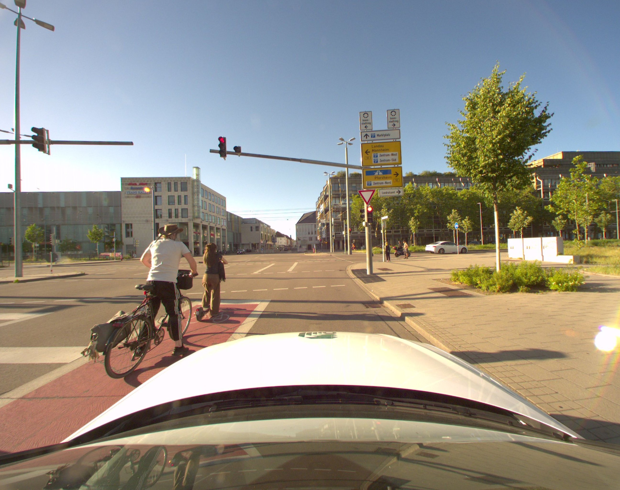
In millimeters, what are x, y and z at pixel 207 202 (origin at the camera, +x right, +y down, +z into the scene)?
(-33227, -12617, 71820)

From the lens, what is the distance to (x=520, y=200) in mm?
62649

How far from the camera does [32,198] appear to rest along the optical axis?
2302 inches

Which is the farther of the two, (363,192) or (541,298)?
(363,192)

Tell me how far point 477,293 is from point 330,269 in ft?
27.3

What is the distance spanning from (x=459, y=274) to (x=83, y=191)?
275 ft

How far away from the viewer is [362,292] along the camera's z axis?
23.6 ft

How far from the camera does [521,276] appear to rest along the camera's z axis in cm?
645

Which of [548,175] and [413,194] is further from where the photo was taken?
[548,175]

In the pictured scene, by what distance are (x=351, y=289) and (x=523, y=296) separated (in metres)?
4.36

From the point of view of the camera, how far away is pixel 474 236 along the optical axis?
70552 mm

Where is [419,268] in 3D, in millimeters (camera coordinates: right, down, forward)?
(5791, 1325, 12750)

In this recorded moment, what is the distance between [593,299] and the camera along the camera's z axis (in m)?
4.94

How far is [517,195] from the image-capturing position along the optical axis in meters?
59.2

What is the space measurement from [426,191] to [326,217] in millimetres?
28689

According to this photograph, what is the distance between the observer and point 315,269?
14.1 metres

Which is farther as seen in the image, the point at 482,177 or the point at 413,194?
the point at 413,194

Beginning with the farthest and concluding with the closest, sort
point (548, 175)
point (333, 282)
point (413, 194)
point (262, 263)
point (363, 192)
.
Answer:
point (548, 175), point (413, 194), point (262, 263), point (363, 192), point (333, 282)

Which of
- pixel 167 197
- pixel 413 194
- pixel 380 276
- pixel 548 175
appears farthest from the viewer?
pixel 548 175

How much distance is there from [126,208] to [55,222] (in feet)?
56.9

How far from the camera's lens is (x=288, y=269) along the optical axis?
14568mm

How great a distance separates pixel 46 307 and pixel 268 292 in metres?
5.65

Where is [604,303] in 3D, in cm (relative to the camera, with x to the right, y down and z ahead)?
(576, 118, 460)
